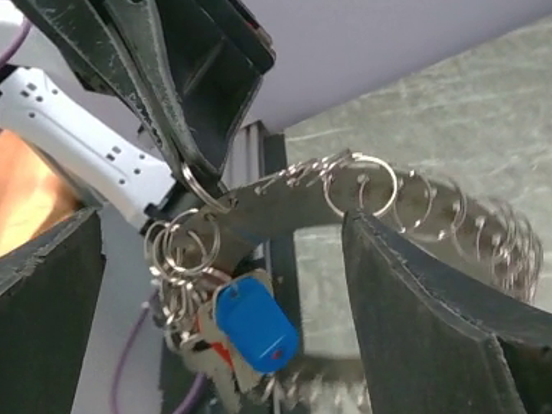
> I'm curious how wide the blue key is. Answer in m. Return JSON.
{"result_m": 0.018}
> Work out how far the blue key is from the camera's viewpoint. Answer in m. Return JSON.
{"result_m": 0.179}
> From end to end, how long is the blue key? Answer in m. Return JSON.
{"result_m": 0.032}
